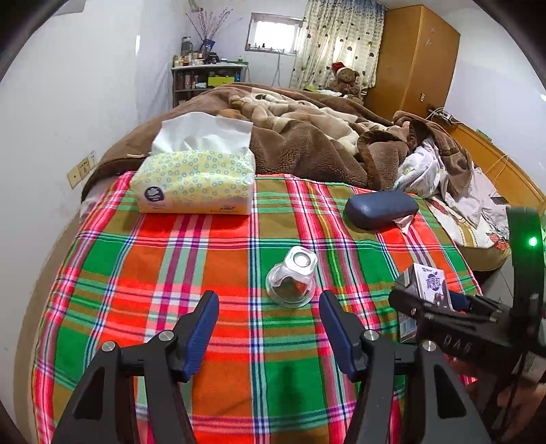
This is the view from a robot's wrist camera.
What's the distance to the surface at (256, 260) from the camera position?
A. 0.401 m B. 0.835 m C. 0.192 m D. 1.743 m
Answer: C. 0.192 m
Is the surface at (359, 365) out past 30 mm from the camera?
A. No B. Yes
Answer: B. Yes
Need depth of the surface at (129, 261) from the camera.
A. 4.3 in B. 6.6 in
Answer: B. 6.6 in
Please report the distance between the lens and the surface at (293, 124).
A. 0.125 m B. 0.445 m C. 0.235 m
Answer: B. 0.445 m
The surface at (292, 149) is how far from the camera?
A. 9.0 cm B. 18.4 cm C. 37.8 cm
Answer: C. 37.8 cm
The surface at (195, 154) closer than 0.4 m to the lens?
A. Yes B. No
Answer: A. Yes
